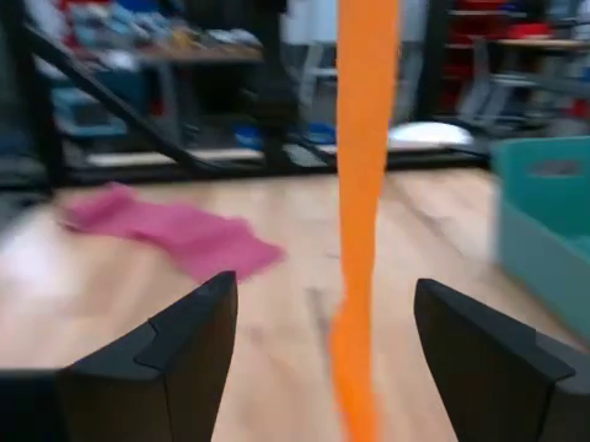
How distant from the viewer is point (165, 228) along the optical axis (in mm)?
477

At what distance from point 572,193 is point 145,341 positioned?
0.495 m

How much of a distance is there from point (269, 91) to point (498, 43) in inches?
142.64

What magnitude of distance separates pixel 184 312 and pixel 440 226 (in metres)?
0.469

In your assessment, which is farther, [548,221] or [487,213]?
[487,213]

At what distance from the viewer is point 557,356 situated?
66mm

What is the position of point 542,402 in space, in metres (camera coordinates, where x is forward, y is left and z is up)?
(0.061, -0.038, -0.028)

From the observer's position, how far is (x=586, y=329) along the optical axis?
0.989 feet

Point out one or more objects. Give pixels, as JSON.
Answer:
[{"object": "strip", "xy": [364, 183]}]

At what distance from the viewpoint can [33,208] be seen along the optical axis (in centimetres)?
57.5

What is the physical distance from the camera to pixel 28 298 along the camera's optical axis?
0.376m

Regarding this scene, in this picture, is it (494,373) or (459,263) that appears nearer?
(494,373)

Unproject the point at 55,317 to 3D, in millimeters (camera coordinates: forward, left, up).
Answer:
(351, 214, -86)

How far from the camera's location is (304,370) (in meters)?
0.293

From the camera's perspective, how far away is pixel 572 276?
30.4cm

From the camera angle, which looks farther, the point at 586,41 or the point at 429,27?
the point at 429,27

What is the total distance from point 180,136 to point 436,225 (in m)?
2.273

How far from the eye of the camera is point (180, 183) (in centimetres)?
65.5
